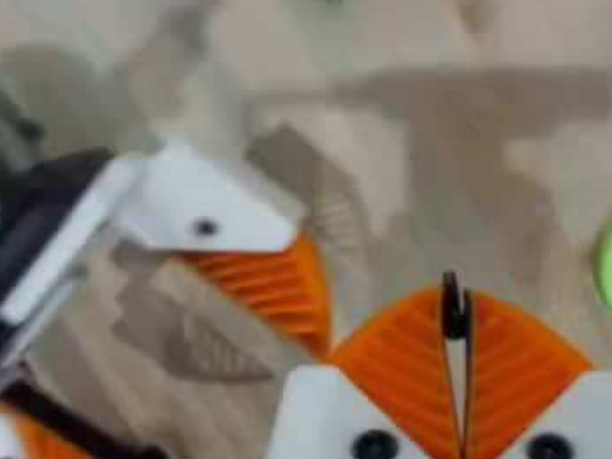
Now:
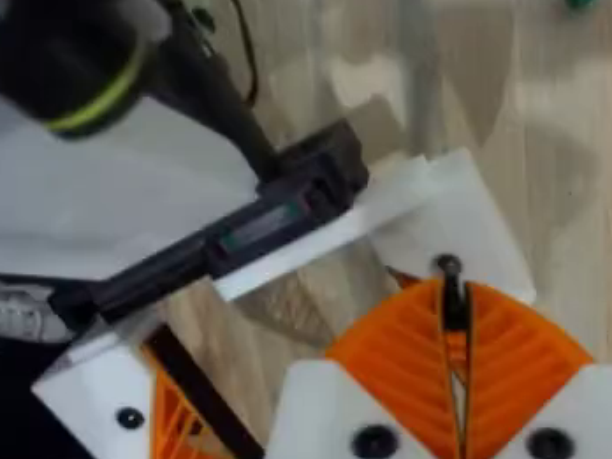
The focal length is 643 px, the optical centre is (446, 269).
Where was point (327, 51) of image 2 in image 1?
[146, 115]
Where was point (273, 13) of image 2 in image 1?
[83, 100]
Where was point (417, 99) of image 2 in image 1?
[238, 126]
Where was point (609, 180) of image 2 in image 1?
[440, 132]
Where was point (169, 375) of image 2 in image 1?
[17, 421]
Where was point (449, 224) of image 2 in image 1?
[177, 185]
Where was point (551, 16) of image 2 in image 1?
[322, 9]
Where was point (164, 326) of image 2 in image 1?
[7, 382]
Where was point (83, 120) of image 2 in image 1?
out of view
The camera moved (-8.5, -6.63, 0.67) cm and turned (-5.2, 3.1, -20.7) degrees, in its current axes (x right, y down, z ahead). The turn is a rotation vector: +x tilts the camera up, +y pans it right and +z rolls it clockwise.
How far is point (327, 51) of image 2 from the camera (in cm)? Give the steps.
Match in image 1: (146, 115)
Lens distortion: small
Corrected for the turn = (146, 115) rotated by (5.2, -3.1, 20.7) degrees = (182, -61)
Shift in x = 182 - 327 = -145 px
Pixels from centre = 182 - 446 = -264 px
Depth = (focal length * move right - pixels from centre * move ahead) / shift = (643 * (-8.5) - (-264) * 0.67) / (-145) = (-5465.5 - (-176.88)) / (-145) = -5288.62 / (-145) = 36.5 cm
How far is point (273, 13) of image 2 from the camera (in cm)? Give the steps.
Match in image 1: (83, 100)
Lens distortion: small
Corrected for the turn = (83, 100) rotated by (5.2, -3.1, 20.7) degrees = (122, -103)
Shift in x = 122 - 273 = -151 px
Pixels from centre = 122 - 446 = -324 px
Depth = (focal length * move right - pixels from centre * move ahead) / shift = (643 * (-8.5) - (-324) * 0.67) / (-151) = (-5465.5 - (-217.08)) / (-151) = -5248.42 / (-151) = 34.8 cm
